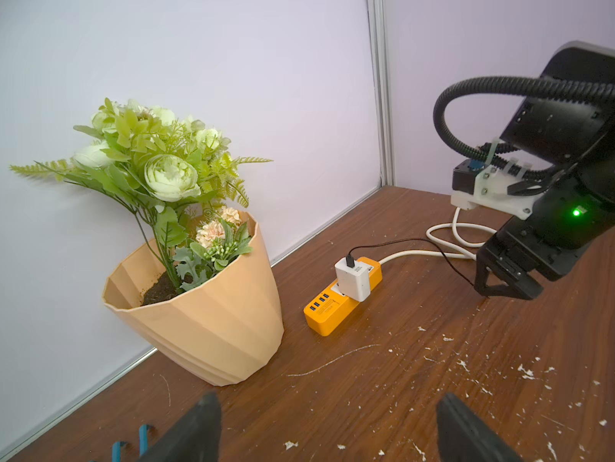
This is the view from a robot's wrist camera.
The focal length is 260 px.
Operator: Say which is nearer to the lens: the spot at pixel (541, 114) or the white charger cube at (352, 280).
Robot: The spot at pixel (541, 114) is closer to the camera.
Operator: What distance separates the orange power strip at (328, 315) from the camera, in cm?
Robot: The orange power strip at (328, 315) sits about 38.9 centimetres away.
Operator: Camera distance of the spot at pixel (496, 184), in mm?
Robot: I'd estimate 264 millimetres.
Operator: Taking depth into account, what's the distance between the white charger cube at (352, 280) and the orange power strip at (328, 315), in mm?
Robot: Around 64 millimetres, point to point.
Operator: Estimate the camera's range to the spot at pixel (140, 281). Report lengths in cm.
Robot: Close to 38.1 centimetres.
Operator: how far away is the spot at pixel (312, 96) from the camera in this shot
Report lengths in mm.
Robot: The camera is 590 millimetres from the spot at pixel (312, 96).
